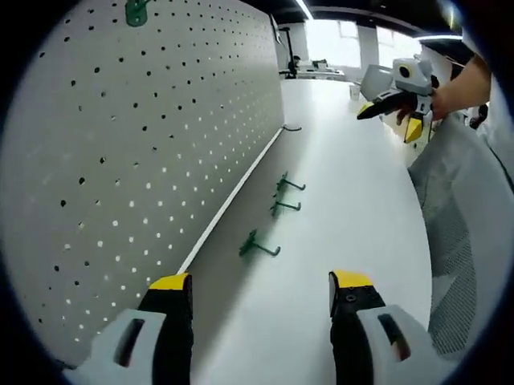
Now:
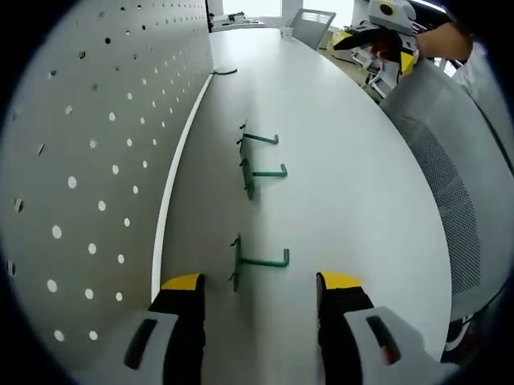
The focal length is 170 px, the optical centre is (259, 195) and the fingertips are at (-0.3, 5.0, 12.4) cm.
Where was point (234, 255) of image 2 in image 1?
[248, 237]
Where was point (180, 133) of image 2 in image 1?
[238, 180]
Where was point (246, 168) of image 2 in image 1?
[275, 199]
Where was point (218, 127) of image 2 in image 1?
[270, 174]
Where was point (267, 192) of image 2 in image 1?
[283, 217]
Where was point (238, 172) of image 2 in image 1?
[271, 201]
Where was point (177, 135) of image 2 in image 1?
[235, 182]
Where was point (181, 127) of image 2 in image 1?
[240, 175]
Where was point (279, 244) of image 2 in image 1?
[277, 243]
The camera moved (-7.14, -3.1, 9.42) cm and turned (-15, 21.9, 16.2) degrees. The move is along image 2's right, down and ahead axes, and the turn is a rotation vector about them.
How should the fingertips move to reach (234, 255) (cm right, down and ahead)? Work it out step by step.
Match in image 1: (248, 237)
Lens distortion: small
Corrected for the turn = (248, 237) rotated by (15, -21.9, -16.2) degrees = (187, 205)
Parallax in y = 205 − 255 = -50 px
Pixels from centre = 205 − 195 = 10 px
Depth = (focal length × move down − pixels from centre × move ahead) / parallax = (170 × (-3.1) − 10 × 9.42) / (-50) = (-527 − 94.2) / (-50) = -621.2 / (-50) = 12.4 cm
Right of the camera ≈ -1.9 cm
Down from the camera ≈ 4.6 cm
From the fingertips = (right, down, depth) − fingertips = (-1.9, 4.6, 12.4) − (-0.3, 5.0, 12.4) = (-1.6, -0.4, 0.0) cm
Is that point where the fingertips would close? yes
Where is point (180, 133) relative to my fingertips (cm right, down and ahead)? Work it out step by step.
Match in image 1: (238, 180)
Lens distortion: too large to triangulate
Depth ≈ 18.2 cm
Right of the camera ≈ -9.6 cm
Down from the camera ≈ -7.6 cm
From the fingertips = (right, down, depth) − fingertips = (-9.6, -7.6, 18.2) − (-0.3, 5.0, 12.4) = (-9.3, -12.6, 5.8) cm
Is that point where the fingertips would close? no
